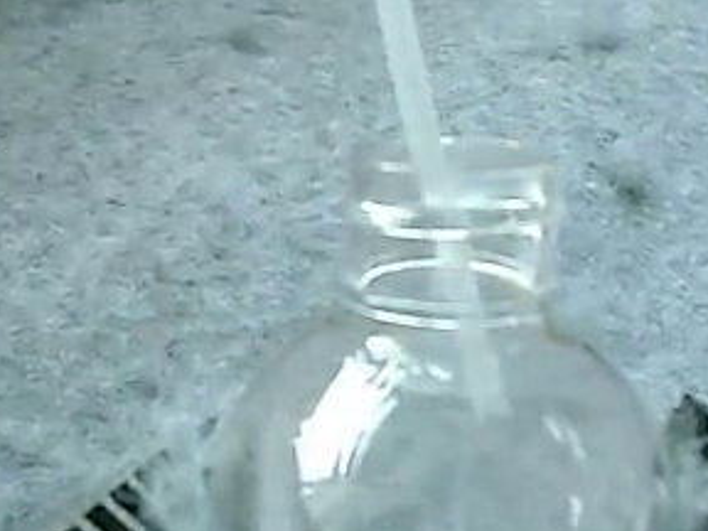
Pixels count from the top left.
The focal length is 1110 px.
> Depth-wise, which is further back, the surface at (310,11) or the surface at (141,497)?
The surface at (310,11), by depth.
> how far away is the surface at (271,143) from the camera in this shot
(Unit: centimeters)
Maybe 37.4 centimeters.
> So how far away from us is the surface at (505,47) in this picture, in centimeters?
Looks like 45.1 centimeters.
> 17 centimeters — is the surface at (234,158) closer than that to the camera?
nope
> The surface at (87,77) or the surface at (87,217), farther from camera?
Looks like the surface at (87,77).
